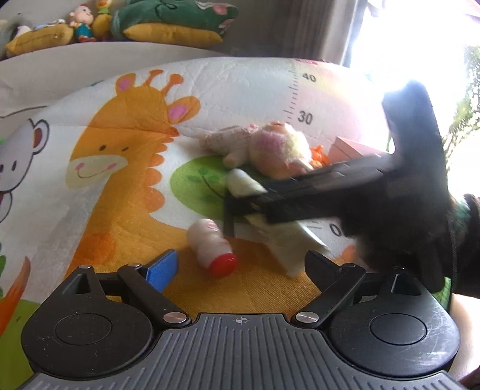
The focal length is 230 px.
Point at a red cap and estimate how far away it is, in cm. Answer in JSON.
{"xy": [224, 264], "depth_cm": 14.8}
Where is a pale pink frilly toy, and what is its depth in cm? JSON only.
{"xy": [277, 149], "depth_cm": 27.4}
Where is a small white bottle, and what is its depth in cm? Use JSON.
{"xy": [205, 238], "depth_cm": 15.6}
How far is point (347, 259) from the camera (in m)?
0.207
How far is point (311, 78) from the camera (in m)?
0.410
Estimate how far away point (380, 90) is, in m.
0.479
